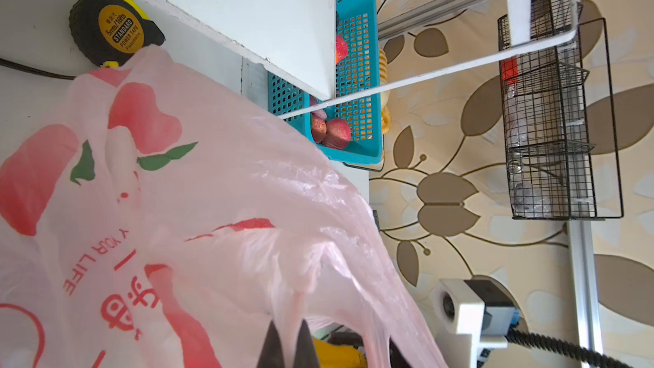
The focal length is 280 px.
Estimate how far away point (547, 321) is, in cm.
56.3
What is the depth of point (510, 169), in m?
0.515
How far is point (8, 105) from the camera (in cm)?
23.0
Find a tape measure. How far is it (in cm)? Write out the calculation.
Pixel: (113, 28)
Endpoints: (84, 54), (137, 5)
Span in pixels = sqrt((137 - 84)**2 + (54 - 5)**2) = 72 px
Actual span ~ 7.0 cm
Depth = focal length * actual span / span in pixels = 280 * 7.0 / 72 = 27.2 cm
